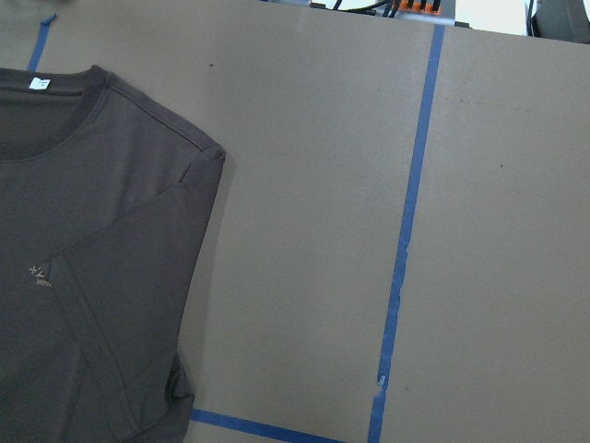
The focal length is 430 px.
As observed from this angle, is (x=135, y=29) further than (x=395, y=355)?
Yes

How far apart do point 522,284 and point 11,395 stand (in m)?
0.458

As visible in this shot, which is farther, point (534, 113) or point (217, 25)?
point (217, 25)

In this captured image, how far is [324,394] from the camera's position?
0.361 metres

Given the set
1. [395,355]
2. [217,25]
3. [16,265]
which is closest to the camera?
[395,355]

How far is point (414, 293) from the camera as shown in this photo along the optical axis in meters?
0.374

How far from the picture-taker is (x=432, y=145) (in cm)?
40.0

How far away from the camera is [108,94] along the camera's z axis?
42.7 centimetres

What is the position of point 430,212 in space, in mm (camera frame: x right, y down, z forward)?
(122, -7, 388)

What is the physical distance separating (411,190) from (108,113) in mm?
305

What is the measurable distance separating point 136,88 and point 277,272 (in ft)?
0.772

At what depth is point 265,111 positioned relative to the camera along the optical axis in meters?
0.417

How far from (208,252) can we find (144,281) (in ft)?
0.208

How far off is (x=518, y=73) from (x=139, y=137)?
1.221 feet

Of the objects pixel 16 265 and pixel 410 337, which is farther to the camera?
pixel 16 265

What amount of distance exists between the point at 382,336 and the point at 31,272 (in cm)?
32.5

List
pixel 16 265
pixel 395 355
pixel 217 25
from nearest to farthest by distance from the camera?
pixel 395 355 → pixel 16 265 → pixel 217 25

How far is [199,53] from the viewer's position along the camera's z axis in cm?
43.3

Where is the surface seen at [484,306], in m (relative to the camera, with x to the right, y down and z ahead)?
(0.163, 0.075, 0.369)

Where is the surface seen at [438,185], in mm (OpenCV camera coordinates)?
(131, -32, 393)

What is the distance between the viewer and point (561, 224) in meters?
0.379

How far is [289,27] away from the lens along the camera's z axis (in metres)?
0.433

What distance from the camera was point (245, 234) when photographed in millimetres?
393
